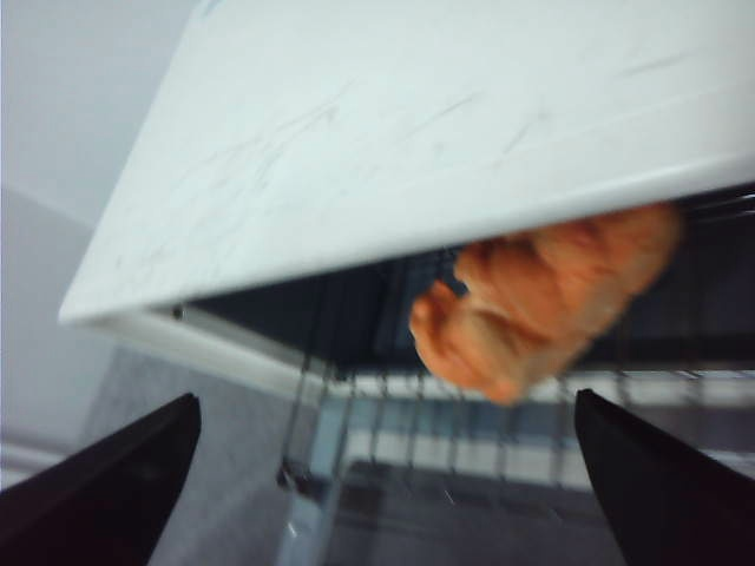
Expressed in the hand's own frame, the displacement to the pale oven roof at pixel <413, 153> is 0.5 cm to the right, 5.7 cm up and 0.8 cm forward.
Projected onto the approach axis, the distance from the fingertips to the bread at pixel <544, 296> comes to 5.4 cm.
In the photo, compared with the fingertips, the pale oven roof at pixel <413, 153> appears higher.
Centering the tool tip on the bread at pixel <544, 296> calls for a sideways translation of 5.0 cm to the right.
